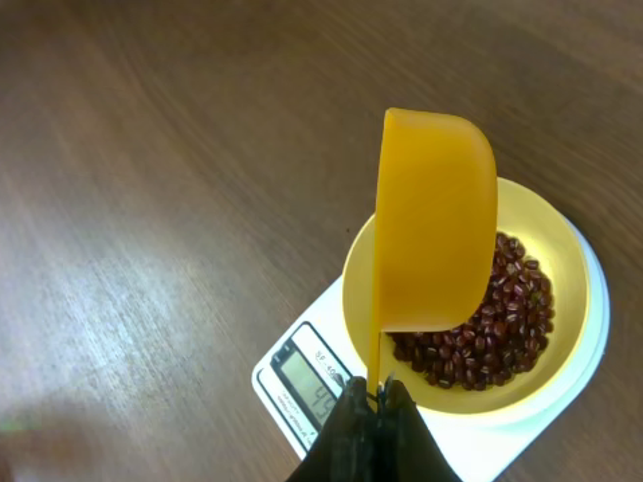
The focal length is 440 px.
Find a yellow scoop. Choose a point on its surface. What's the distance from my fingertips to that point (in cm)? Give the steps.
Where the fingertips would meet: pixel (380, 401), depth ≈ 9.5 cm
Yellow scoop: pixel (434, 235), depth ≈ 10.0 cm
Ahead = object depth − fingertip depth = 10.0 − 9.5 = 0.5 cm
Right of the fingertips ≈ 1.2 cm
Down from the fingertips ≈ -3.6 cm
Total distance = √(ahead² + right² + down²) = √(0.5² + 1.2² + (-3.6)²) = 3.8 cm
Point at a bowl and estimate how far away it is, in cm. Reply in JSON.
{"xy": [500, 404], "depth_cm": 19.2}
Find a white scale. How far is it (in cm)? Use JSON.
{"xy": [312, 353], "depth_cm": 29.0}
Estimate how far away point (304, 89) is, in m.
0.403
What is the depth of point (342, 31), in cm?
41.4
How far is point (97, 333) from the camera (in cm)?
37.8
